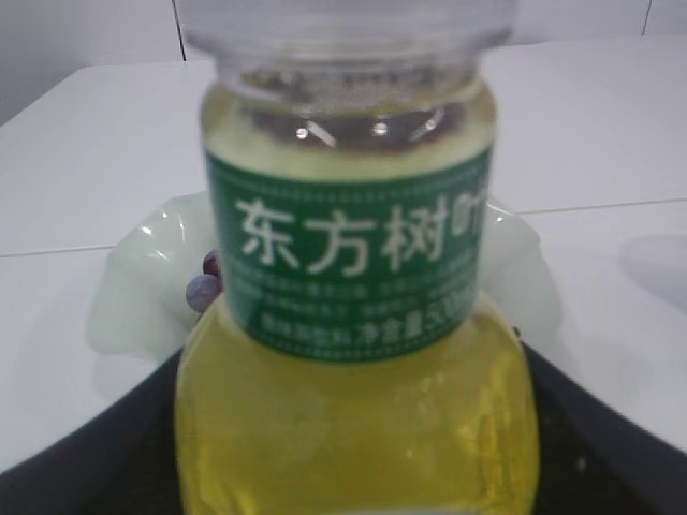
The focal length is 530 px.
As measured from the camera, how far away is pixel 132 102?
662 millimetres

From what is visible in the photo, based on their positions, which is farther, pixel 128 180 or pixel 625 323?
pixel 128 180

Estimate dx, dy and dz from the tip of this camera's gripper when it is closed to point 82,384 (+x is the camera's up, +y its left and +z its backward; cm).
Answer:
(-4.1, 13.3, -14.6)

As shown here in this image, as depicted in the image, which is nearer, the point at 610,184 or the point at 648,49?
the point at 610,184

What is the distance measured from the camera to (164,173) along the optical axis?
18.90 inches

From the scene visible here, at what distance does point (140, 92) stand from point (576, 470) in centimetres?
72.4

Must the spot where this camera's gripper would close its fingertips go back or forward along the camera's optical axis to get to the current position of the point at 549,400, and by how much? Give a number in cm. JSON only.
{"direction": "back", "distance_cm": 2.9}

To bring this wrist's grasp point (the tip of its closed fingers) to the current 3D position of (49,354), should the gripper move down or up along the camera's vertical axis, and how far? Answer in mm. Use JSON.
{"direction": "down", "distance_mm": 30}

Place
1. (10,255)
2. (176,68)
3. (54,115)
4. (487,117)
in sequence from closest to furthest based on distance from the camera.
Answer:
1. (10,255)
2. (487,117)
3. (54,115)
4. (176,68)

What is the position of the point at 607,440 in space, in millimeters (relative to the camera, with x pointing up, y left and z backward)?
(-30, -39, -78)

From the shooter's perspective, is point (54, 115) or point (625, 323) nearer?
point (625, 323)

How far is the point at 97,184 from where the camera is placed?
0.47m

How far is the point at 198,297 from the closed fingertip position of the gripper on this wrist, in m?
0.12

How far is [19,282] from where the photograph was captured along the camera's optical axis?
342 millimetres

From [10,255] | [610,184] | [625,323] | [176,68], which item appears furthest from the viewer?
[176,68]

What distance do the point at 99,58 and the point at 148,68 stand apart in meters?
0.10

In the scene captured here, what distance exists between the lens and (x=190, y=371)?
0.10 meters

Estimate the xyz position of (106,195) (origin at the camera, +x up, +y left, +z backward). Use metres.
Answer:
(0.037, 0.199, -0.446)

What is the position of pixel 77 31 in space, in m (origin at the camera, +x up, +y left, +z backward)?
(0.317, 0.405, -0.811)

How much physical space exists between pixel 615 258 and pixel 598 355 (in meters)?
0.10

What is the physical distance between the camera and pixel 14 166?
0.50 metres

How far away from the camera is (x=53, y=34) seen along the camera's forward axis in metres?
0.81

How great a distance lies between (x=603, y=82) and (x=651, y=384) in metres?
0.54

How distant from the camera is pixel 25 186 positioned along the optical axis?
465 millimetres

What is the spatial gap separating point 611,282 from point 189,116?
0.48 meters

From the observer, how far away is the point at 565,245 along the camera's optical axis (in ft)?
1.19

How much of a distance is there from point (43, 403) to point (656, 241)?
380 millimetres
